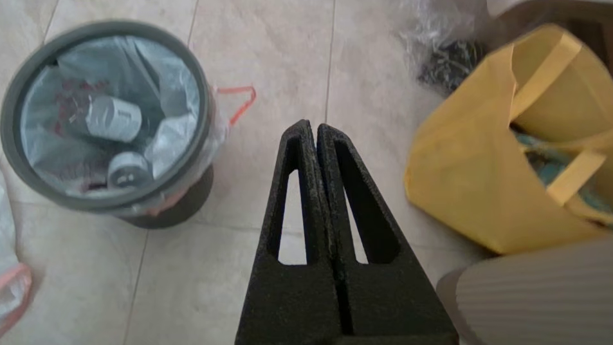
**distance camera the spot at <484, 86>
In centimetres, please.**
59.5 cm

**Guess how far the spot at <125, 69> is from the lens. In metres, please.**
0.600 m

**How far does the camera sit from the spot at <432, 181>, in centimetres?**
73.0 cm

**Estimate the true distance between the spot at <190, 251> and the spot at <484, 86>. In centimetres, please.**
55.2 cm

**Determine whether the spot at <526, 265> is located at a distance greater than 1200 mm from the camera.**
no

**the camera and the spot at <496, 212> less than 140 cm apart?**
yes

